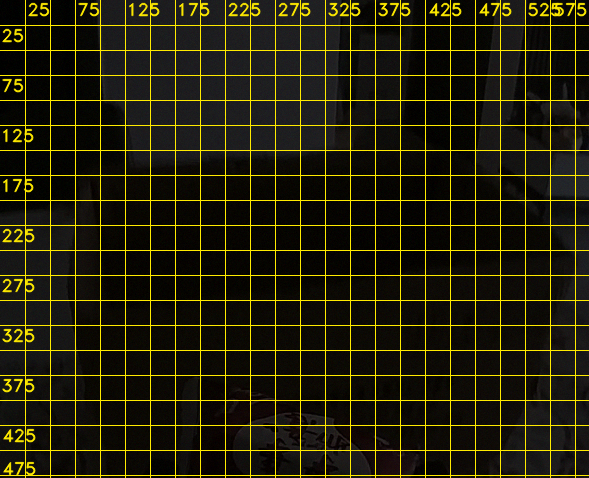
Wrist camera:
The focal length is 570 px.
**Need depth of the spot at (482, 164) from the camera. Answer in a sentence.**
The camera sees the spot at (482, 164) at a depth of 9.0 ft.

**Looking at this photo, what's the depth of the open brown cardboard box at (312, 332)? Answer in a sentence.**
The range from the camera to the open brown cardboard box at (312, 332) is 0.7 ft.

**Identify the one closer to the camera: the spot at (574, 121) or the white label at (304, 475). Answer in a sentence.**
In this photo, of the spot at (574, 121) and the white label at (304, 475), the one closer to the camera is the white label at (304, 475).

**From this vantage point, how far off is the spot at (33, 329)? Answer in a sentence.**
The distance from the camera to the spot at (33, 329) is 1.4 ft.

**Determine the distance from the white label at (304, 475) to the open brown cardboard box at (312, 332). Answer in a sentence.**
The estimated distance from the open brown cardboard box at (312, 332) to the white label at (304, 475) is 0.4 ft.

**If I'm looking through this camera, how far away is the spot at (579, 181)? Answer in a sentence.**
The depth of the spot at (579, 181) is 7.1 ft.

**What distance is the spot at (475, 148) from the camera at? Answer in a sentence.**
From the viewpoint of this photo, the spot at (475, 148) is 9.2 ft away.

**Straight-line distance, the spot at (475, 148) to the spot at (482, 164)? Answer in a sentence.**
The vector from the spot at (475, 148) to the spot at (482, 164) has a length of 0.4 ft.

